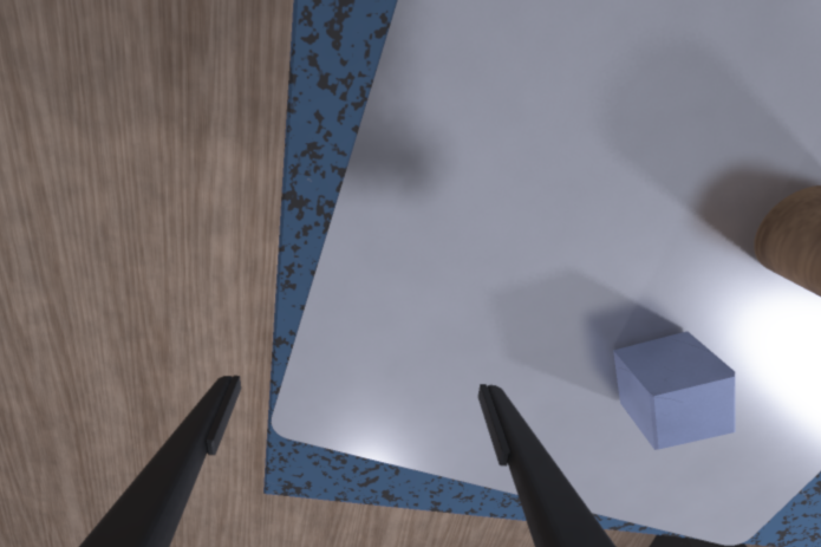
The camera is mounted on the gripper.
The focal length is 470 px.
pointing at the cylinder near (815, 243): required horizontal and vertical move
[meters] Leave out the unit. Use signs: + is left and down. -> [-0.180, -0.015]
The point at (581, 342) closer than 0.091 meters to the fingertips? Return a boolean. -> false
Tell me the sideways distance I'd have to cover to line up with the block near (676, 390). [meters] Leave out the unit. Use signs: + is left. -> -0.140
In the hand cam, gripper up or down to aim squarely at the block near (676, 390)? -> down
Give me the depth of the block near (676, 390). [meters] Leave out the unit. -> 0.209
Figure out whether the point at (313, 190) lies left or right of the hand. -> left
How far is it, along the gripper's heading, from the fingertips to the cylinder near (815, 243) in meters? Leave out the unit. -> 0.074
